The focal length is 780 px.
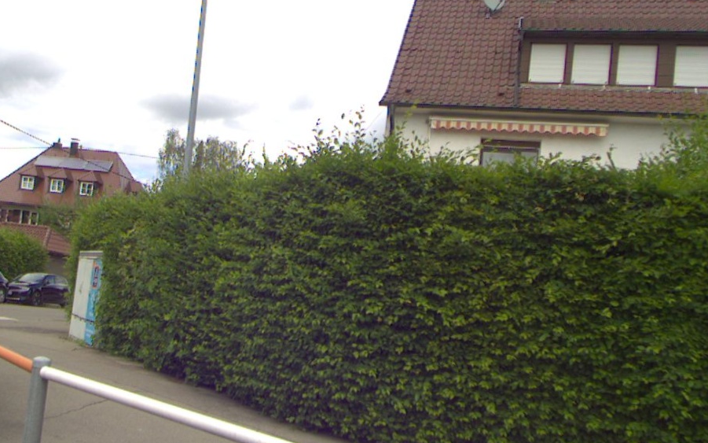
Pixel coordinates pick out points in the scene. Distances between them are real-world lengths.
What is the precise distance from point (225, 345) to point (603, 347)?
12.6ft

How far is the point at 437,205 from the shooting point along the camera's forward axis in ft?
23.1

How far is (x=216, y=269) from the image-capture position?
873 cm

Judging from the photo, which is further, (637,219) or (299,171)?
(299,171)

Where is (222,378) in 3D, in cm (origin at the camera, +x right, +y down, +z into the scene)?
(-151, 175, 880)

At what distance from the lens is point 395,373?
6874 mm

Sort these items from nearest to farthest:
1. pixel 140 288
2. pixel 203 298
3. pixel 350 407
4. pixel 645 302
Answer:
pixel 645 302
pixel 350 407
pixel 203 298
pixel 140 288

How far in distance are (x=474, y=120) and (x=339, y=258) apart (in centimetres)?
1292

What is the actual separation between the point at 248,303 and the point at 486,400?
247cm

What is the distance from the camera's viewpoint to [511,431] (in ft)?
21.5

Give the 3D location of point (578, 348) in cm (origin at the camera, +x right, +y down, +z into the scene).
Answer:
(175, 99, 653)

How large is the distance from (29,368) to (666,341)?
22.0 ft

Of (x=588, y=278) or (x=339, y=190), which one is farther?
(x=339, y=190)

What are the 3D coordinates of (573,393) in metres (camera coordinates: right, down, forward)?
(1.70, 1.31, 6.46)

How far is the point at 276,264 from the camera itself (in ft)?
24.9

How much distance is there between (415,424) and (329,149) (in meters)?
2.62

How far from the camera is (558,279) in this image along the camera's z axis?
6647 mm

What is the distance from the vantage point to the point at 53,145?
63.3 m

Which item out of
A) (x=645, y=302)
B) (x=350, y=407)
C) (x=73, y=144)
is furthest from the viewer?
(x=73, y=144)

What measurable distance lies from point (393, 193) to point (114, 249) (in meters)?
6.76

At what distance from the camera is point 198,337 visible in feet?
28.9

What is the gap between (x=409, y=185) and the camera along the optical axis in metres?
7.13

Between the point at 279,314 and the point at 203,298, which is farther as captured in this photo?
the point at 203,298
